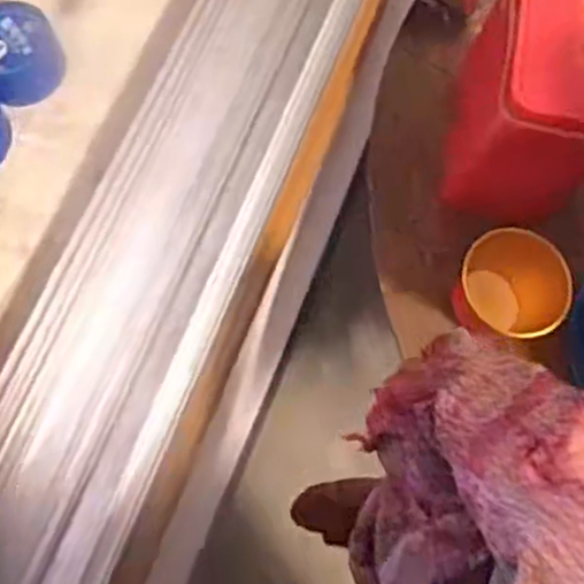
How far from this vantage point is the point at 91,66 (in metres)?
0.551

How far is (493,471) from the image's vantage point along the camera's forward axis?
1.181 ft

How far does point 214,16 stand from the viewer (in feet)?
1.737

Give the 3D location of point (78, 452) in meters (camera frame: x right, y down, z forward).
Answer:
(-0.121, 0.087, 0.471)

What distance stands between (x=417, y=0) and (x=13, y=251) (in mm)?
449

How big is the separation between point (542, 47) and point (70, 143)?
0.326 m

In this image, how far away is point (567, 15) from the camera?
51.0 centimetres

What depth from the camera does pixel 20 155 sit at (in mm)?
546

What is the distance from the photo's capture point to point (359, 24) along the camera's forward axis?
606 mm

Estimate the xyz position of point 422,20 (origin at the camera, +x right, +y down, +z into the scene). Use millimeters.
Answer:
(127, -262, 740)

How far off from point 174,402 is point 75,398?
0.186 ft

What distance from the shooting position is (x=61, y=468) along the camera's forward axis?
0.470 meters

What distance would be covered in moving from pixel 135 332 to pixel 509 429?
224 millimetres

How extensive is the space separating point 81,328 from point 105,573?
13.1 cm

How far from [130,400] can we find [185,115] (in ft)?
0.589

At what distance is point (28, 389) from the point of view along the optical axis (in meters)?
0.475

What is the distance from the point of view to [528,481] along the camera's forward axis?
350 mm

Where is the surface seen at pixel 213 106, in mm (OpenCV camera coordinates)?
(-52, -122, 508)
